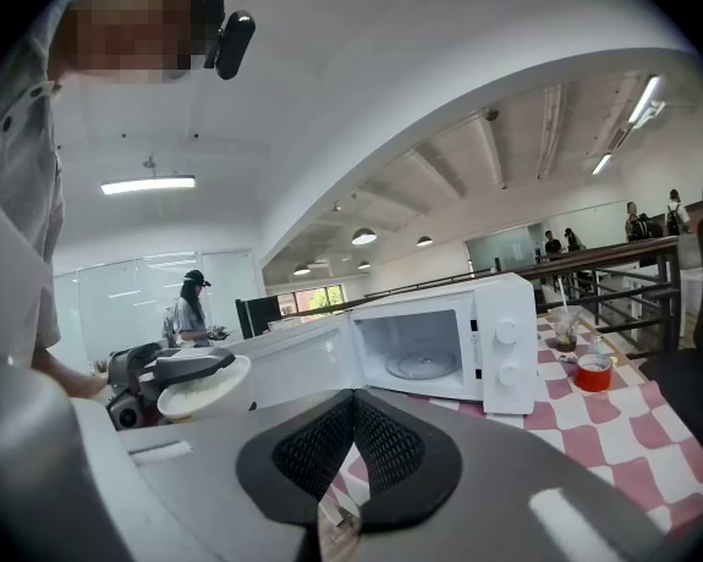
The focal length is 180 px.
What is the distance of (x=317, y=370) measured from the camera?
1.390ft

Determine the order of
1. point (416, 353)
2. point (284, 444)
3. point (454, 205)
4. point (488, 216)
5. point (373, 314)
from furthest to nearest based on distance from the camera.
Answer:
point (454, 205) > point (488, 216) > point (416, 353) > point (373, 314) > point (284, 444)

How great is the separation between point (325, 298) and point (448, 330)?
484.5 cm

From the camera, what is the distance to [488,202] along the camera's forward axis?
3950 mm

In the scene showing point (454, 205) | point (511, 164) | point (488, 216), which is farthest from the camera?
point (454, 205)

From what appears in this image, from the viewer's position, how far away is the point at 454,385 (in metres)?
0.34

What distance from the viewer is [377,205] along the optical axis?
426.5 cm

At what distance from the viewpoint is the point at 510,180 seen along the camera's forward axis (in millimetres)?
3460

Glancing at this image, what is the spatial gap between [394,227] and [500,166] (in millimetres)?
3231

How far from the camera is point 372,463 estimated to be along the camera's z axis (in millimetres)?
72

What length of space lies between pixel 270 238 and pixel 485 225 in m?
4.98

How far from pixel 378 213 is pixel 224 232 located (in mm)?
3516

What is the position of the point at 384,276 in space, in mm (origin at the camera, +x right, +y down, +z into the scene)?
(973, -130, 5406)

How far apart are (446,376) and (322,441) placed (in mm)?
418

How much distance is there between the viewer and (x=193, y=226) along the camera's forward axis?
264.5 cm

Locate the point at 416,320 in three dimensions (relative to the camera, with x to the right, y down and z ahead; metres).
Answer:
(0.236, 0.144, 0.641)

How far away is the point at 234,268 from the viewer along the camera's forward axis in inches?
118.36

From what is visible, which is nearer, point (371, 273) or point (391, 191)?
point (391, 191)

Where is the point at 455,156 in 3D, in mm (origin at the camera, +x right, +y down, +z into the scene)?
(2060, -2539, 3082)

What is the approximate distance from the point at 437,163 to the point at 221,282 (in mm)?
4695

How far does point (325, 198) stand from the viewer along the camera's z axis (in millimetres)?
1903

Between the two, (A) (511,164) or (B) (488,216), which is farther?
(B) (488,216)

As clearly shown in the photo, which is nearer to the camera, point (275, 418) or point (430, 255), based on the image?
point (275, 418)
